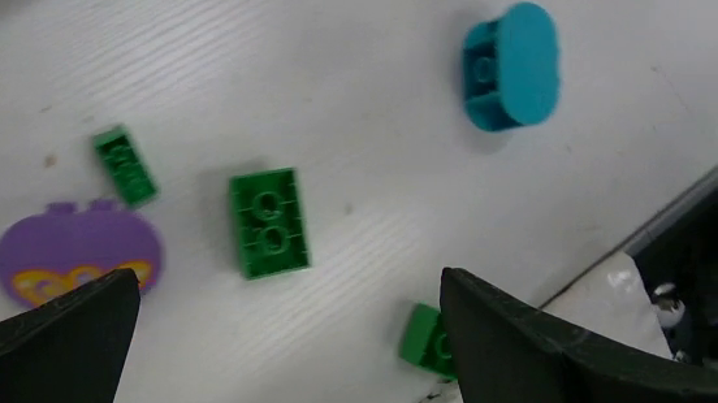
1. To get the green brick at pixel (424, 347) sliding away from the purple rounded lego at pixel (51, 252), which side of it do I hit, left or right, camera view?
a. left
b. right
a
2. If this camera image were flipped horizontally twice, which side of the green brick at pixel (424, 347) would the small green lego at pixel (265, 200) be on: left or right?
a. left
b. right
a
3. If the small green lego at pixel (265, 200) is nudged a bit to the left in the camera view, does the horizontal gap between it and the purple rounded lego at pixel (51, 252) shrink?
a. no
b. yes
b
4. Which of the green brick at pixel (424, 347) or the purple rounded lego at pixel (51, 252) sits with a smaller gap to the image's upper border?
a. the green brick
b. the purple rounded lego
b
